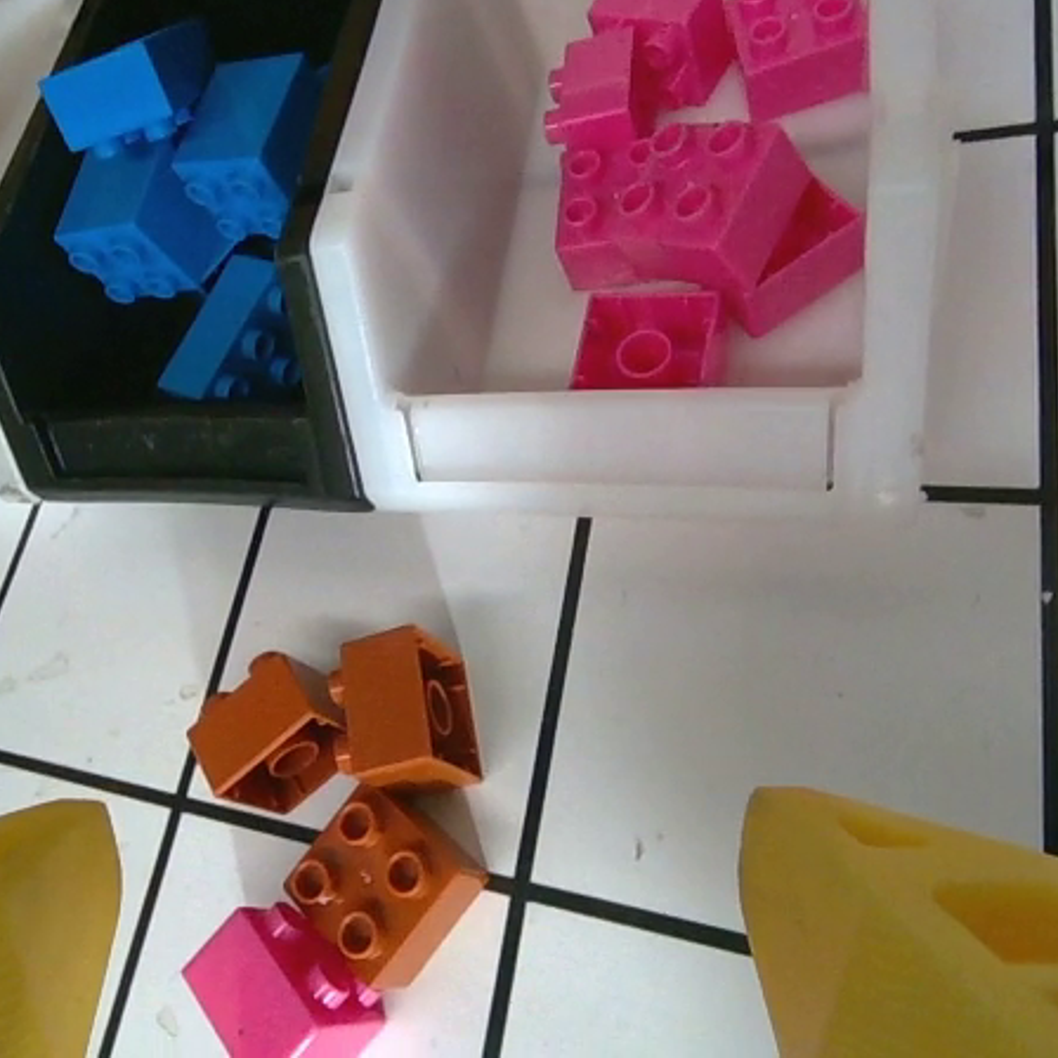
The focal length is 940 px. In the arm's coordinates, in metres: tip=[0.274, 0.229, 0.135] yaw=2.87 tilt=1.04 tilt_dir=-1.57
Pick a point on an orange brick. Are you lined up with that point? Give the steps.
Orange brick: at (386, 886)
Where the gripper would land if lowered vertically: (679, 935)
Gap right in the image ~ -0.056 m
Gap up in the image ~ 0.010 m
Image right, in the arm's axes = (cos(yaw), sin(yaw)) = (cos(2.87), sin(2.87)) = (-0.963, 0.268)
Image up, in the arm's axes = (-sin(yaw), cos(yaw)) = (-0.268, -0.963)
Move = gap right * image right + gap up * image up = -0.056 * (-0.963, 0.268) + 0.010 * (-0.268, -0.963) = (0.051, -0.025) m
New position = tip + move = (0.274, 0.229) + (0.051, -0.025) = (0.325, 0.204) m
Length of the move = sqrt(0.051**2 + (-0.025)**2) = 0.057 m
Lined up (within 0.02 m)? 0.057 >= 0.02, so no
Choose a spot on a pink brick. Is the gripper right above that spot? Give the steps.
Pink brick: at (799, 24)
Where the gripper would land if lowered vertically: (679, 935)
Gap right in the image ~ 0.072 m
Gap up in the image ~ 0.214 m
Image right, in the arm's axes = (cos(yaw), sin(yaw)) = (cos(2.87), sin(2.87)) = (-0.963, 0.268)
Image up, in the arm's axes = (-sin(yaw), cos(yaw)) = (-0.268, -0.963)
Move = gap right * image right + gap up * image up = 0.072 * (-0.963, 0.268) + 0.214 * (-0.268, -0.963) = (-0.127, -0.187) m
New position = tip + move = (0.274, 0.229) + (-0.127, -0.187) = (0.147, 0.042) m
Length of the move = sqrt((-0.127)**2 + (-0.187)**2) = 0.226 m
Lined up (within 0.02 m)? 0.226 >= 0.02, so no
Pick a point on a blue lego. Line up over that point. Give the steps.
Blue lego: at (133, 95)
Where the gripper would land if lowered vertically: (679, 935)
Gap right in the image ~ -0.091 m
Gap up in the image ~ 0.200 m
Image right, in the arm's axes = (cos(yaw), sin(yaw)) = (cos(2.87), sin(2.87)) = (-0.963, 0.268)
Image up, in the arm's axes = (-sin(yaw), cos(yaw)) = (-0.268, -0.963)
Move = gap right * image right + gap up * image up = -0.091 * (-0.963, 0.268) + 0.200 * (-0.268, -0.963) = (0.034, -0.217) m
New position = tip + move = (0.274, 0.229) + (0.034, -0.217) = (0.308, 0.012) m
Length of the move = sqrt(0.034**2 + (-0.217)**2) = 0.220 m
Lined up already (within 0.02 m)? 0.220 >= 0.02, so no
